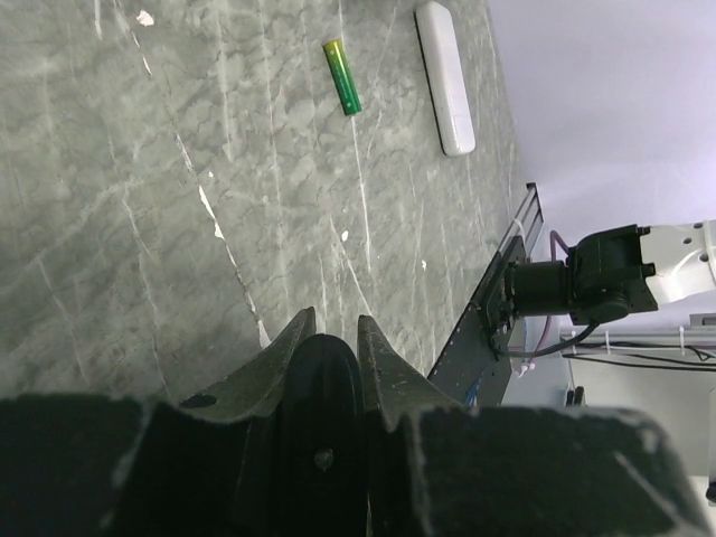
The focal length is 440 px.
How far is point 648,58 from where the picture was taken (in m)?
0.586

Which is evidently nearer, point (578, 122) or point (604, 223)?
point (578, 122)

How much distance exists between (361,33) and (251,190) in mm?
170

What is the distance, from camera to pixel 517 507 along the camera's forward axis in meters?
0.029

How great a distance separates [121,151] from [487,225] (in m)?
0.414

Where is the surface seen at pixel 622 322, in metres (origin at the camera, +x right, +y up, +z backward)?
(0.467, -0.090, -0.762)

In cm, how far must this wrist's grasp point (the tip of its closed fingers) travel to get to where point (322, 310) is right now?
8.9

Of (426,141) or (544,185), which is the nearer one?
(426,141)

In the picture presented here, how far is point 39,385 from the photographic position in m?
0.126

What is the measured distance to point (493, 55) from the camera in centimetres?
60.3

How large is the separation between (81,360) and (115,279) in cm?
2.8

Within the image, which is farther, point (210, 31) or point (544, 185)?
point (544, 185)

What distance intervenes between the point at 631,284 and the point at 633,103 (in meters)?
0.353

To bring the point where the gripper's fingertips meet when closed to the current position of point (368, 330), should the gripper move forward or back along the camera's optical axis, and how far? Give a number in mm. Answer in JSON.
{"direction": "back", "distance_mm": 25}

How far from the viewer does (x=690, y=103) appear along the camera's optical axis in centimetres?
58.9

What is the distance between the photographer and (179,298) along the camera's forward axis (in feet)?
0.545

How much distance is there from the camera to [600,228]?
0.723 m

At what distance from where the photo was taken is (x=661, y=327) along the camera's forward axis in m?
0.734

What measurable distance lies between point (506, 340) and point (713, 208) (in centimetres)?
42.6

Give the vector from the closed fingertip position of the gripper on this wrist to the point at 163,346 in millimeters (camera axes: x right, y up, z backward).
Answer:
(-64, -10, -9)

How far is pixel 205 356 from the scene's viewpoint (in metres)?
0.173

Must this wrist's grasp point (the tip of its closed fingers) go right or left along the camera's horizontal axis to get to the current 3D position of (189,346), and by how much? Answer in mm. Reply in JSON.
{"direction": "left", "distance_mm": 58}

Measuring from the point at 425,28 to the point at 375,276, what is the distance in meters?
0.237

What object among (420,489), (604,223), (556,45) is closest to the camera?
(420,489)

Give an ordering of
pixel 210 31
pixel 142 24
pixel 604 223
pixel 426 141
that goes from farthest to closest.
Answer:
pixel 604 223 > pixel 426 141 > pixel 210 31 > pixel 142 24

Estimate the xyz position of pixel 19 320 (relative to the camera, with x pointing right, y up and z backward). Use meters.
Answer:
(-0.096, -0.014, -0.123)

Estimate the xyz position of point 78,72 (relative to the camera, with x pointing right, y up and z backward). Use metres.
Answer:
(-0.091, 0.066, -0.143)
